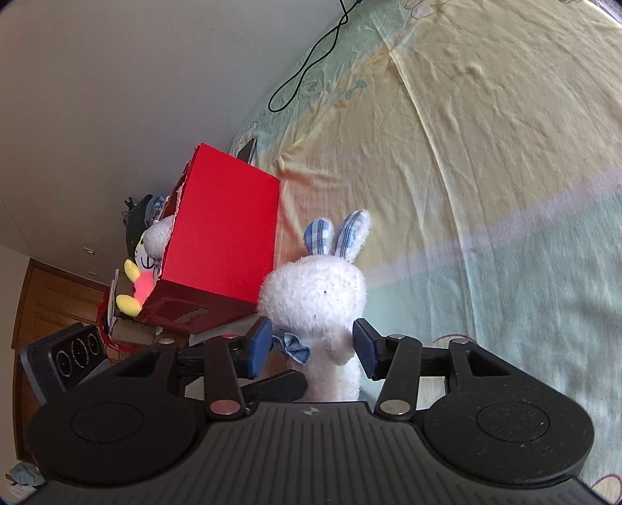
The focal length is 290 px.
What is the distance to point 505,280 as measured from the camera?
13.5 cm

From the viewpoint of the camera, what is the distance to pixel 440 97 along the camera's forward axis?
0.680 feet

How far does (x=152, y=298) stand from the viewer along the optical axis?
30.4 cm

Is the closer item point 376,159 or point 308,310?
point 308,310

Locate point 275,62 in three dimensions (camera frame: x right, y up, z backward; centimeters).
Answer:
(-8.7, 44.5, -57.2)

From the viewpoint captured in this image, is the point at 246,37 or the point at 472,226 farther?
the point at 246,37

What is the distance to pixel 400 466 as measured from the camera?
39 millimetres

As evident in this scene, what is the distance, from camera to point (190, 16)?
1.429ft

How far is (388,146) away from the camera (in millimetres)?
245

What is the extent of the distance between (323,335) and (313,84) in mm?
445

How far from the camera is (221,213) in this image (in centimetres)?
32.4

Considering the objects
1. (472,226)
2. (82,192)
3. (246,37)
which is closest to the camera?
(472,226)

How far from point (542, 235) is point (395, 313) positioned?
109mm

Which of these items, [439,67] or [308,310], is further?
[439,67]

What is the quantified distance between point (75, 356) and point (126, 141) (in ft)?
2.904

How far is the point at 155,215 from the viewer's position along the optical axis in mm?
878

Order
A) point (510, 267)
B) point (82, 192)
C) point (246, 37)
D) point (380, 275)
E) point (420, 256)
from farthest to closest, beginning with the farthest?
point (82, 192), point (246, 37), point (380, 275), point (420, 256), point (510, 267)

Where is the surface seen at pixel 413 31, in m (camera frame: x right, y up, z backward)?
(0.121, 0.266, -0.259)

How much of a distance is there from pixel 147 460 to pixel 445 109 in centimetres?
26.4

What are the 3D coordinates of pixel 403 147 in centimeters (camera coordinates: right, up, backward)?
(7.8, 9.0, -23.0)

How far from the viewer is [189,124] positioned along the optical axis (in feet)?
2.417

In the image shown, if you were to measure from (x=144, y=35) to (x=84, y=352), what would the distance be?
69.4 centimetres

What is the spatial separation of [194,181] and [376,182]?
207 mm
